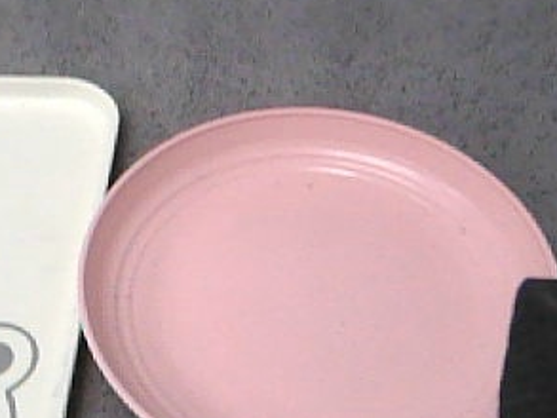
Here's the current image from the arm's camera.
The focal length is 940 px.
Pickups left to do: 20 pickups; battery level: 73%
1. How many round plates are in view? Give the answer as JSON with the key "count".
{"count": 1}
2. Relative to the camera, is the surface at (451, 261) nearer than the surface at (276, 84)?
yes
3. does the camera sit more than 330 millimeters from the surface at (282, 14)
yes
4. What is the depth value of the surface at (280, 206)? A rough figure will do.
450 millimeters
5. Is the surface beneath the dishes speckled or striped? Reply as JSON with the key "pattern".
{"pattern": "speckled"}
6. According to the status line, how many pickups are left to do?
There are 20 pickups left to do.
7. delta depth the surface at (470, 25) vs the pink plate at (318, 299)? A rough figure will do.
164 millimeters
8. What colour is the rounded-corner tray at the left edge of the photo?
White or off-white
